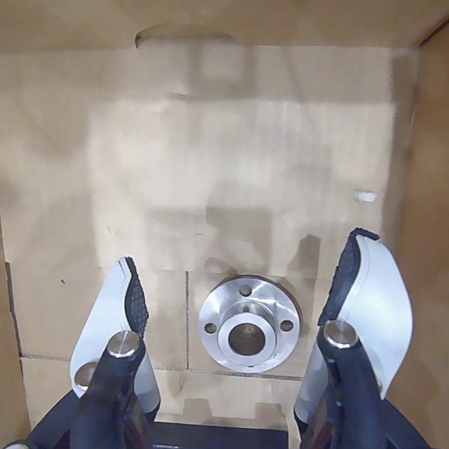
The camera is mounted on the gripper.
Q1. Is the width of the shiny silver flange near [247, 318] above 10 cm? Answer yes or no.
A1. no

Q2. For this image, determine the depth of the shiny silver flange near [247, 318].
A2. 17.3 cm

